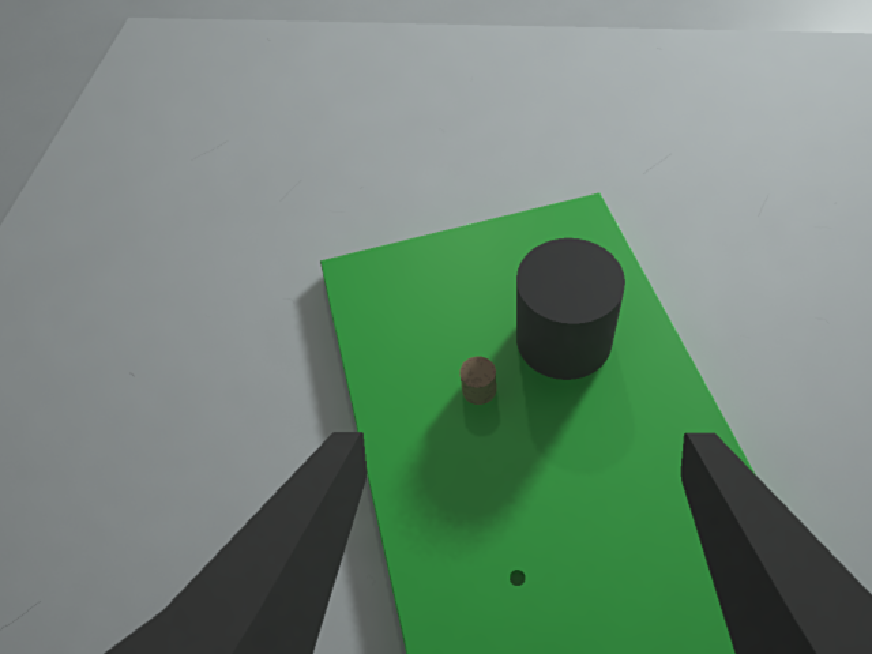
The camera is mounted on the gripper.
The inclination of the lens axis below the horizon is 55°.
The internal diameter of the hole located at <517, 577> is 0.005 m.
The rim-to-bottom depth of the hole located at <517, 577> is 0.004 m.
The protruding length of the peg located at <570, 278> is 0.035 m.
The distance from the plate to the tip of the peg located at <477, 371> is 0.012 m.
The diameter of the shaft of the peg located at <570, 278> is 0.035 m.
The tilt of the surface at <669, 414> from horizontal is 0°.
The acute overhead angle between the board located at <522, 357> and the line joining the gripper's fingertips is 72°.
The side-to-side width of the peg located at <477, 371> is 0.012 m.
